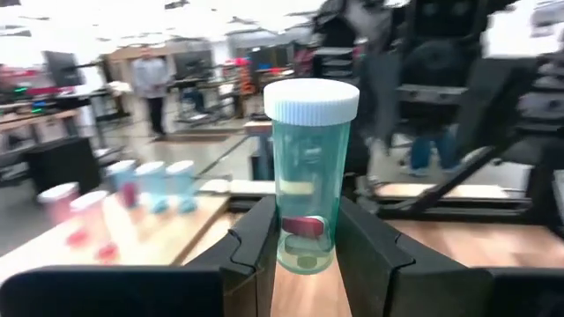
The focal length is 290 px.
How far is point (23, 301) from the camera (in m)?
0.035
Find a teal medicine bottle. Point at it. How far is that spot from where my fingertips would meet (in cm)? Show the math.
Where the fingertips would meet: pixel (310, 210), depth ≈ 11.0 cm
Teal medicine bottle: pixel (310, 176), depth ≈ 8.4 cm
Ahead = object depth - fingertip depth = 8.4 - 11.0 = -2.6 cm
Right of the fingertips ≈ -0.2 cm
Down from the fingertips ≈ -1.4 cm
Distance = sqrt(ahead^2 + right^2 + down^2) = sqrt((-2.6)^2 + (-0.2)^2 + (-1.4)^2) = 3.0 cm
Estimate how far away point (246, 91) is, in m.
5.138
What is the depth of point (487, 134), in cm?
16.6
